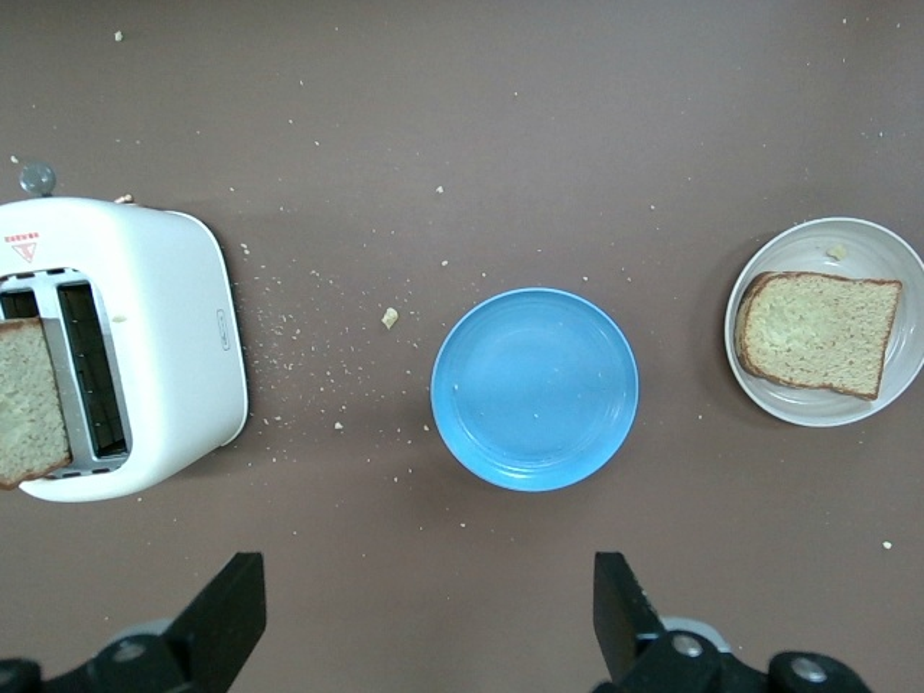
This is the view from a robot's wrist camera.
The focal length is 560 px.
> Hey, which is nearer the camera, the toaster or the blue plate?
In the depth comparison of the toaster and the blue plate, the closer one is the toaster.
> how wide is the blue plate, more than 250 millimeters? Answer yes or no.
no
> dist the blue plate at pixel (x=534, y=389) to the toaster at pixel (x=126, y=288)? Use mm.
The straight-line distance between the blue plate at pixel (x=534, y=389) and the toaster at pixel (x=126, y=288) is 355 millimeters.
